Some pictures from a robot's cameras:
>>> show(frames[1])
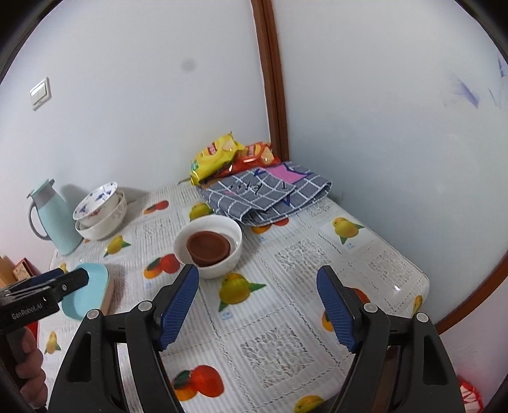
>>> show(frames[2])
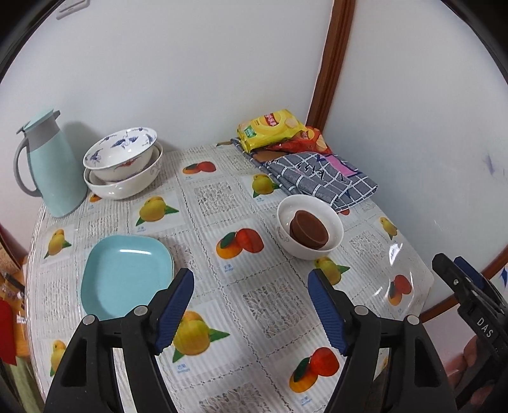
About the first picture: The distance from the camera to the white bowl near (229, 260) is 11.4 inches.
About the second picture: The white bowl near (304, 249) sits 10.7 inches from the camera.
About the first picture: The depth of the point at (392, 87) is 10.7 inches.
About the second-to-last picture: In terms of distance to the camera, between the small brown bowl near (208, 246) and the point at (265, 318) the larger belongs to the small brown bowl near (208, 246).
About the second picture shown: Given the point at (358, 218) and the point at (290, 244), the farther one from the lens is the point at (358, 218).
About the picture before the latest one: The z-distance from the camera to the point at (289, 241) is 14.6 inches.
